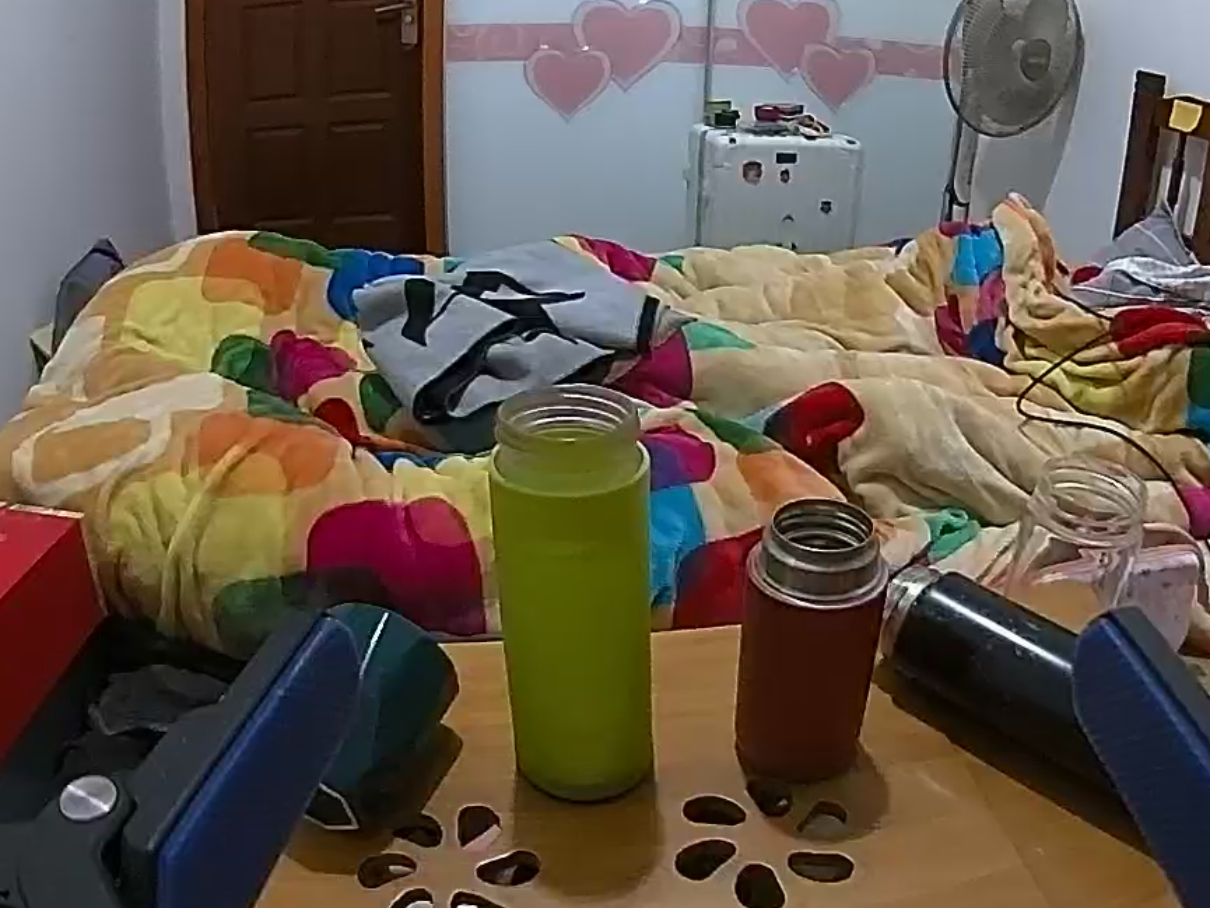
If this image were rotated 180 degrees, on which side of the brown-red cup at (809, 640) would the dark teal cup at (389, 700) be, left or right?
right
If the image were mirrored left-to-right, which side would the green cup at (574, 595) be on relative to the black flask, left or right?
right
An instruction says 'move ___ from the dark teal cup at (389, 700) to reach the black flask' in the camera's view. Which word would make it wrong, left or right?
left
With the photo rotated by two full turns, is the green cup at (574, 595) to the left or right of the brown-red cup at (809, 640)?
left
